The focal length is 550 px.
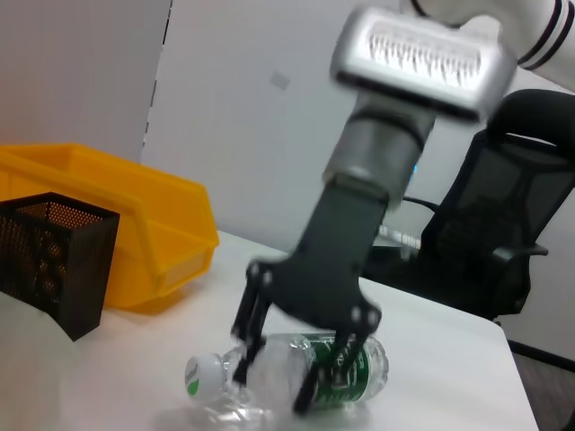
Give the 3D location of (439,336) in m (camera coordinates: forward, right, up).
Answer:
(0.697, 0.201, -0.150)

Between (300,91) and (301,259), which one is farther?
(300,91)

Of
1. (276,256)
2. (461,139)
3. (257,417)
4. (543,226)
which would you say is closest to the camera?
(257,417)

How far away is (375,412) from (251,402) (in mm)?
114

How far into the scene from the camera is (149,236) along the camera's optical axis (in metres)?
0.512

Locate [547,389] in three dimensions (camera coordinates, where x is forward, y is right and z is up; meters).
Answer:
(2.510, 1.211, -0.781)

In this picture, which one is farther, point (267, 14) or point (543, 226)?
point (543, 226)

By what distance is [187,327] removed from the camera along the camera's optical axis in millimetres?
549

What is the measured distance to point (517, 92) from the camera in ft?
7.121

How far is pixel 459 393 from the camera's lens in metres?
0.562

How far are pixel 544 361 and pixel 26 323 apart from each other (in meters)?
2.883

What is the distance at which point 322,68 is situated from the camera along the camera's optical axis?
85.1 centimetres

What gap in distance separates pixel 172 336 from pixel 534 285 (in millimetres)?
2522

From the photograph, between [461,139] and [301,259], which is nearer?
[301,259]

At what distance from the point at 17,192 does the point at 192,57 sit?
1.365 ft

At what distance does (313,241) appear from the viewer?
35.7cm

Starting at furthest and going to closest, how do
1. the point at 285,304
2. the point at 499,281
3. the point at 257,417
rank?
the point at 499,281 → the point at 257,417 → the point at 285,304

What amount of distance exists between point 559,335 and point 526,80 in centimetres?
125.4

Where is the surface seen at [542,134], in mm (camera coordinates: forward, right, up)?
(2061, 973, 312)

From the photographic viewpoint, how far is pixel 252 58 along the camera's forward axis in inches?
34.01

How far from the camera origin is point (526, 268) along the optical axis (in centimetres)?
198.0

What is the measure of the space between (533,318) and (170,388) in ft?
8.680

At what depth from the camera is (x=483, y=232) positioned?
7.253ft
